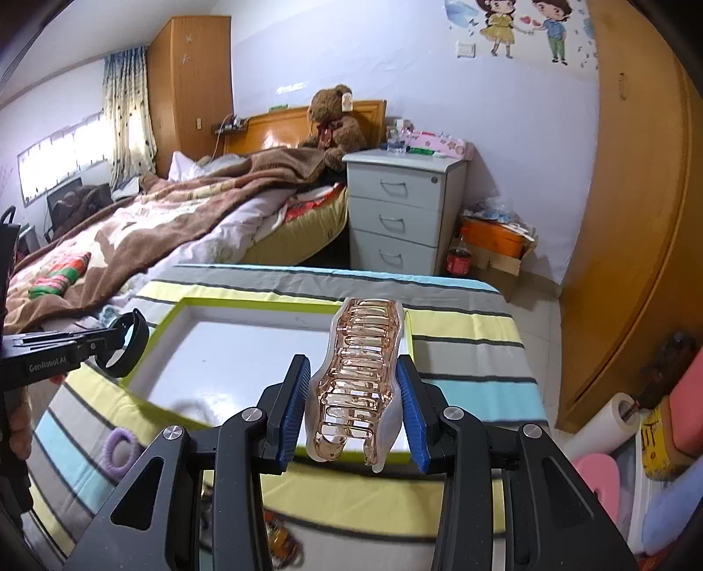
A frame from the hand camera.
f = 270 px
Point (x=316, y=283) has a depth from the camera of 37.6 cm.
The range from the camera to point (x=362, y=472) is 17.3 cm.
The distance from the camera to point (x=344, y=254) exceeds that to point (x=221, y=236) by 57.1 cm.
When point (x=469, y=123) and point (x=121, y=325) are compared by camera distance, the farther is point (x=469, y=123).
The depth of point (x=564, y=166) is 82.6 cm.
